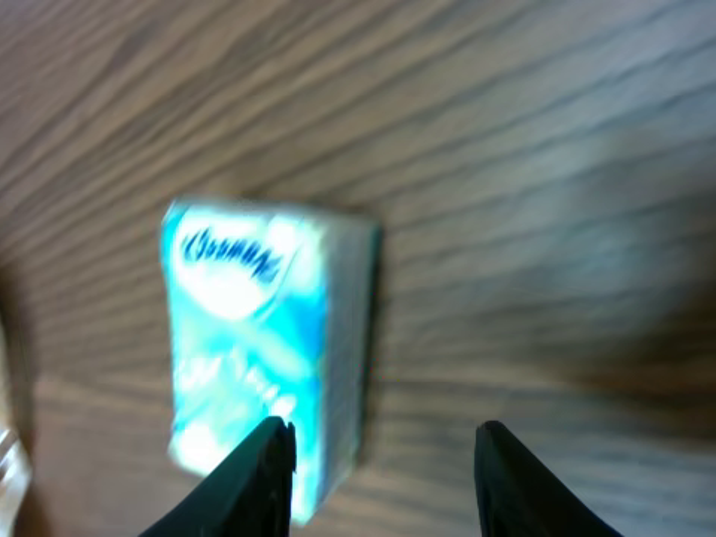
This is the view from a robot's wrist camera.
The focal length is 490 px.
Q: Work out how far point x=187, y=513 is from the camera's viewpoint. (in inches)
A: 2.4in
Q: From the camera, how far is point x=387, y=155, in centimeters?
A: 12.4cm
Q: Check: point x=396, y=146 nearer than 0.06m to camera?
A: No
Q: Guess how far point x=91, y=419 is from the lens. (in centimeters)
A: 21.8cm
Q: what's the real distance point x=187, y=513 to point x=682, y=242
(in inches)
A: 3.8in
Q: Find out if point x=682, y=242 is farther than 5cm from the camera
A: Yes
